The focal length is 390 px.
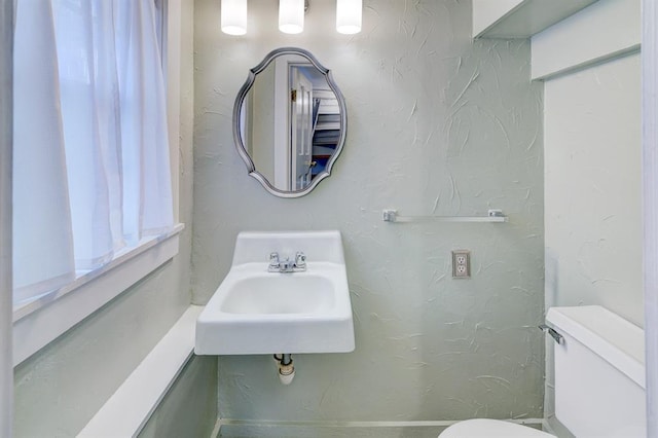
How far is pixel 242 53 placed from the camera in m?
1.56

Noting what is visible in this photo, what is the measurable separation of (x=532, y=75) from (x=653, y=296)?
1.43 metres

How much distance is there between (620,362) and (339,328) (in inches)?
27.7

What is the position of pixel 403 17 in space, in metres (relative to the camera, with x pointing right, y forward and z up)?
(0.30, 1.56, 0.81)

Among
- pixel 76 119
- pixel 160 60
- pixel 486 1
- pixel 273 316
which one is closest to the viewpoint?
pixel 76 119

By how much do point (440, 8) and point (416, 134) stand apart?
0.51m

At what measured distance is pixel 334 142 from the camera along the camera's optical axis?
156 centimetres

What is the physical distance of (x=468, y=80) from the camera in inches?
61.9

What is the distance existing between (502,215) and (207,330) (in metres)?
1.23

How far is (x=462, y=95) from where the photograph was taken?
1576 mm

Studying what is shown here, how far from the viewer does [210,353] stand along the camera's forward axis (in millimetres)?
1027

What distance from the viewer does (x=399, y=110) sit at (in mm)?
1573

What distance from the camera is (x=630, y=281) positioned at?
119cm

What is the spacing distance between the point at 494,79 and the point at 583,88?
1.07ft

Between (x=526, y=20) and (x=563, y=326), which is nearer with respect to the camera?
(x=563, y=326)

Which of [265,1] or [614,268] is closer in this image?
[614,268]

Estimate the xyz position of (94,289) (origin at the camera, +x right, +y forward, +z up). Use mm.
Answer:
(-530, 871, -159)

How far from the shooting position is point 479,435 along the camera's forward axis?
1205 mm

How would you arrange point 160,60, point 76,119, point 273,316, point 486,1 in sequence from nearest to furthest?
1. point 76,119
2. point 273,316
3. point 160,60
4. point 486,1

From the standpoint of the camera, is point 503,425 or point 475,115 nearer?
point 503,425

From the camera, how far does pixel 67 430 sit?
0.81 metres

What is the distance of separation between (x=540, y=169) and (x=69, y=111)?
162cm

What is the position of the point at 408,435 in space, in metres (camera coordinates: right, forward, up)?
(0.34, 1.64, -0.92)
